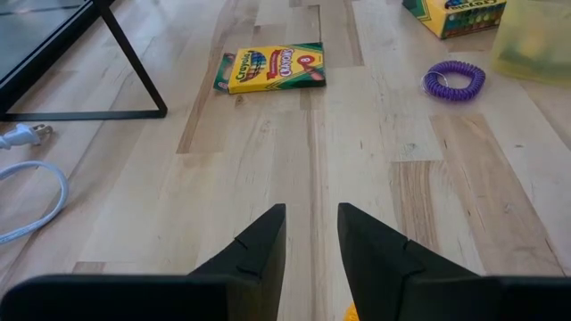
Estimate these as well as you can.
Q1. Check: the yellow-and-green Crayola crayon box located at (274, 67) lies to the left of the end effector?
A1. Yes

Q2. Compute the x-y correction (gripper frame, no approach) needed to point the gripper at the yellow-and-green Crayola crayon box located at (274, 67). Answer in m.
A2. Left by 0.025 m, up by 0.047 m

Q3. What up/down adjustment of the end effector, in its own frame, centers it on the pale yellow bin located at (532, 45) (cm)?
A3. Up by 6.6 cm

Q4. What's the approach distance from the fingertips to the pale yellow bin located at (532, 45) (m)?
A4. 0.152 m

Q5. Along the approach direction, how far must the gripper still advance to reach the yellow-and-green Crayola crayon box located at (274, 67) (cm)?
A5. 21.9 cm

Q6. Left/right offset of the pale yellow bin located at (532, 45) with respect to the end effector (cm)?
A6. Right by 18.5 cm

